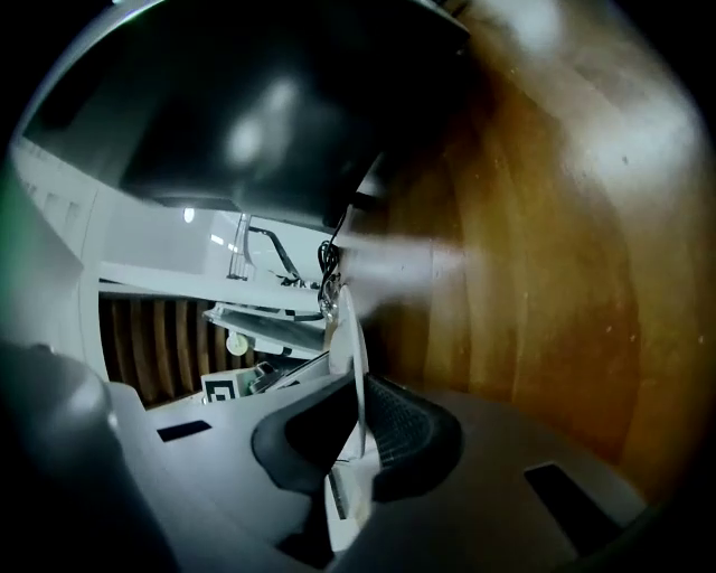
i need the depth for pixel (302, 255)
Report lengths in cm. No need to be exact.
139 centimetres
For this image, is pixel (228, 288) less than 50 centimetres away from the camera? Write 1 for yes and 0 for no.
0
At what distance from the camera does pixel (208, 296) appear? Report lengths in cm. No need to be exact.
98 centimetres
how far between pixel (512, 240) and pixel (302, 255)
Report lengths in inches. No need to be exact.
57 inches
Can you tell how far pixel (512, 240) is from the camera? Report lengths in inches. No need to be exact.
3 inches
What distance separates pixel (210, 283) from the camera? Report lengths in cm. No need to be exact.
98 centimetres
